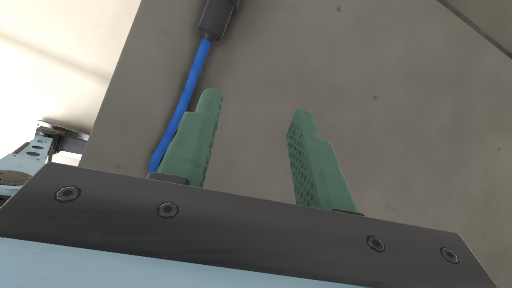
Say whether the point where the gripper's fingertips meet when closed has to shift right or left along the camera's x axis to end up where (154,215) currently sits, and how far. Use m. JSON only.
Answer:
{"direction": "left", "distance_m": 0.022}

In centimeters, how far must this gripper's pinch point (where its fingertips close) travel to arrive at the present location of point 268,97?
8.4

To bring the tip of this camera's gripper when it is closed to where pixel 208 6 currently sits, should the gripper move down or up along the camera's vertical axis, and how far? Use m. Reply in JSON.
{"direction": "up", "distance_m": 0.081}

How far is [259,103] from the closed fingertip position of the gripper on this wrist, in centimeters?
8.1

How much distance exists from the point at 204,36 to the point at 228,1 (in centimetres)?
3.0

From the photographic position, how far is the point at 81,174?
0.061m

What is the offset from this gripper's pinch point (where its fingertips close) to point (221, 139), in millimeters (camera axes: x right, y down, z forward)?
(-30, 13, 77)

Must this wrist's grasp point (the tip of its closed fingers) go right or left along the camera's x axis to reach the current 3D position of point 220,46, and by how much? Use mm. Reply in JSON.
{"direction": "left", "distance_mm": 29}

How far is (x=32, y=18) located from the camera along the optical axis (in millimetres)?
820

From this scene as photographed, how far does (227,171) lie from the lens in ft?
0.776

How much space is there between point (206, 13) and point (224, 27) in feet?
0.051

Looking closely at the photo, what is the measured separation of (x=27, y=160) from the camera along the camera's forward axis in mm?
591

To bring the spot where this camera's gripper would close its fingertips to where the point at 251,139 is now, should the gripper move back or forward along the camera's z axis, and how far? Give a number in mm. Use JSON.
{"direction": "forward", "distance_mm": 84}

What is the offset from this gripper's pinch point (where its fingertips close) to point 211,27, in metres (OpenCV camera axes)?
(-0.032, -0.066, 0.037)

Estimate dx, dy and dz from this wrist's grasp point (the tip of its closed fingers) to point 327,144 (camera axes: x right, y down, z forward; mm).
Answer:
(33, 17, -29)

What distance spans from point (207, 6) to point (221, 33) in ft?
0.066

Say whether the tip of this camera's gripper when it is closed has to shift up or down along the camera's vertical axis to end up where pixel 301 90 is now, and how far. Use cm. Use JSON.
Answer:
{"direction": "up", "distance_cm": 3.1}

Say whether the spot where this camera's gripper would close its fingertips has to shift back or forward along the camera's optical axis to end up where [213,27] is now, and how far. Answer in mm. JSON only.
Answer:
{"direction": "forward", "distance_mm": 38}

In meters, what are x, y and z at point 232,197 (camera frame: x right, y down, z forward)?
(-0.006, 0.013, 0.066)

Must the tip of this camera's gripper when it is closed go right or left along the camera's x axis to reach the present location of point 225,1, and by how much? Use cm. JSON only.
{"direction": "left", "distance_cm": 2.2}
